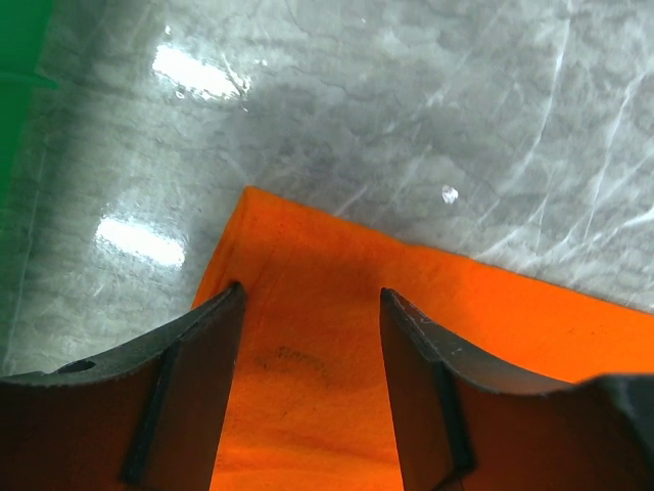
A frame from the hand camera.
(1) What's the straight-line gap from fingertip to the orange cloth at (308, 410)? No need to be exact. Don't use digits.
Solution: six centimetres
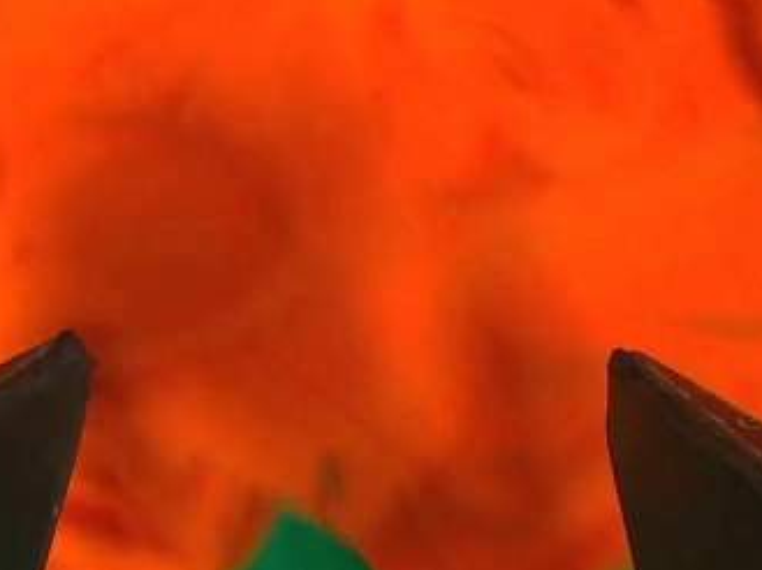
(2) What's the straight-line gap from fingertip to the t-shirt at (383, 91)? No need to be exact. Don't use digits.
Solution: six centimetres
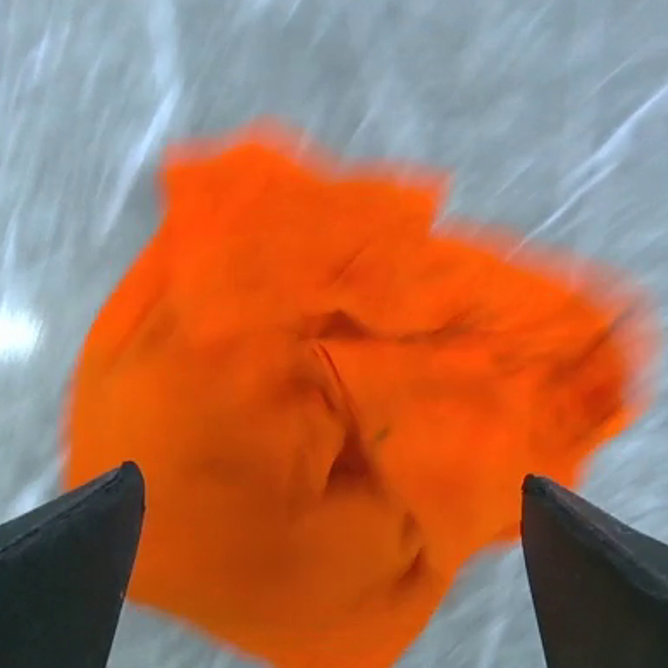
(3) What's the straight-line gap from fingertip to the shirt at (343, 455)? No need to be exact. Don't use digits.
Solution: eighteen centimetres
